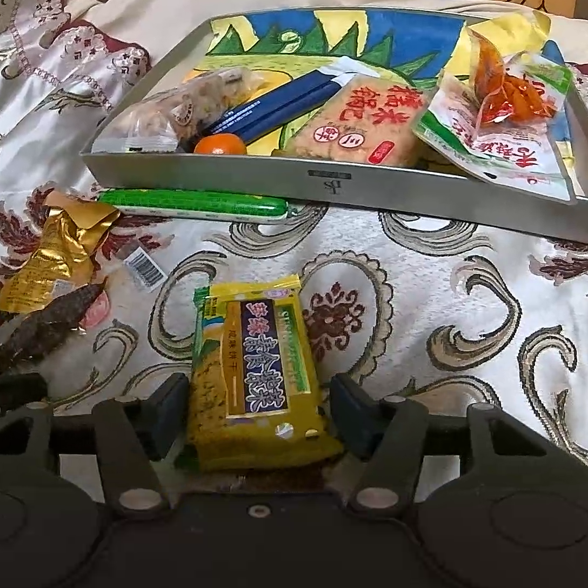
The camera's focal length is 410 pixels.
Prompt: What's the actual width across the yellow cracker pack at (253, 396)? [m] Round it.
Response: About 0.04m

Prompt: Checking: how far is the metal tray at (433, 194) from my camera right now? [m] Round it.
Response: About 0.20m

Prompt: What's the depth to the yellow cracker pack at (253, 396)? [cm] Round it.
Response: About 13cm

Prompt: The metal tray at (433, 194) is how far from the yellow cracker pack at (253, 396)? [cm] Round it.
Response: About 14cm

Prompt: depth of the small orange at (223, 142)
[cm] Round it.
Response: About 24cm

